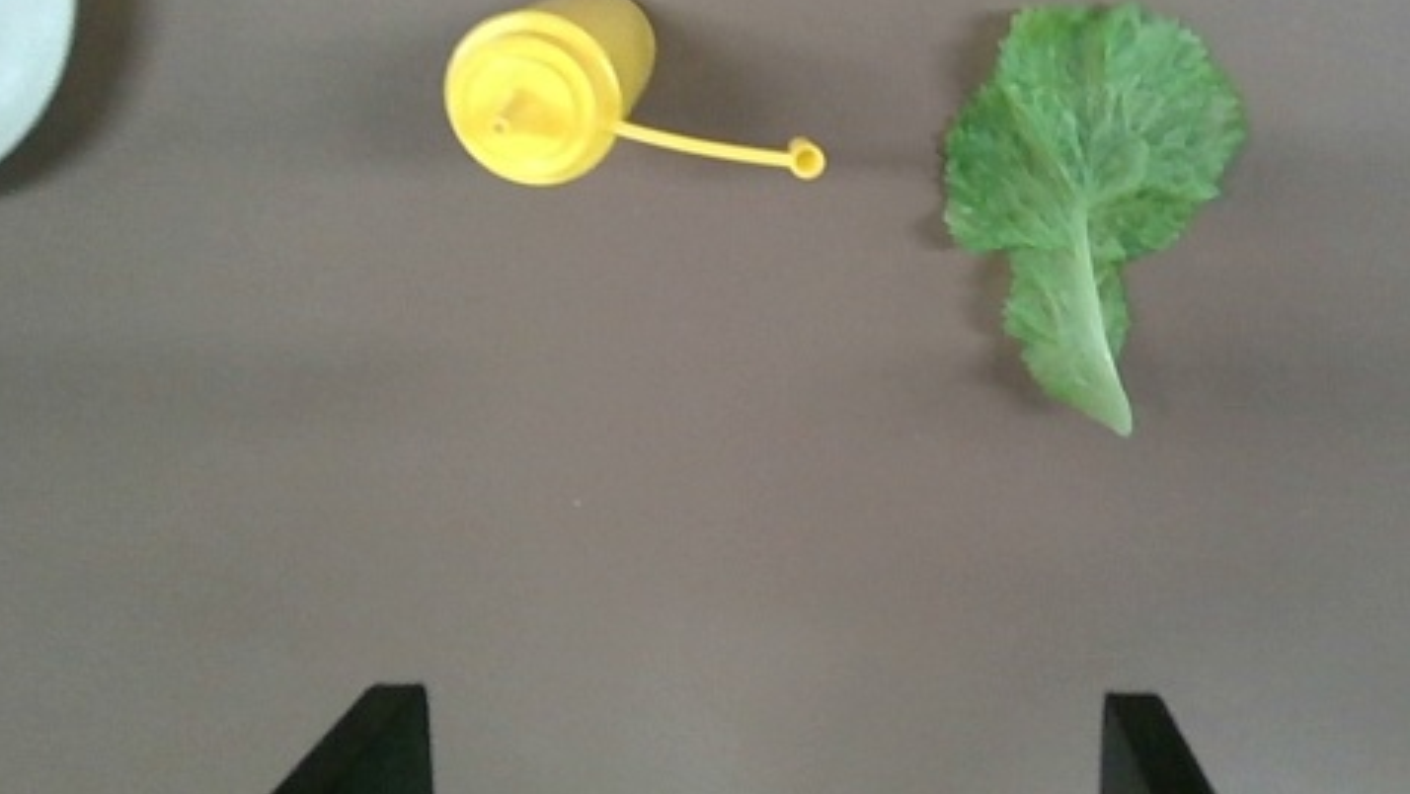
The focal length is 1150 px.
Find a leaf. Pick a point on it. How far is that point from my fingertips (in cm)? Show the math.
Where the fingertips would meet: at (776, 718), depth ~ 16.4 cm
Leaf: at (1085, 155), depth ~ 45.0 cm
Forward = object depth - fingertip depth = 45.0 - 16.4 = 28.6 cm
Right of the fingertips ~ 10.2 cm
Down from the fingertips ~ -11.7 cm
Total distance = sqrt(forward**2 + right**2 + down**2) = sqrt(28.6**2 + 10.2**2 + (-11.7)**2) = 32.5 cm
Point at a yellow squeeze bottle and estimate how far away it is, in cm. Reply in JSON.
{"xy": [543, 81], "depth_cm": 30.0}
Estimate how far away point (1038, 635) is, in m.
0.552
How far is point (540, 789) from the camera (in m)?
0.563
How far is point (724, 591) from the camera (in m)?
0.532
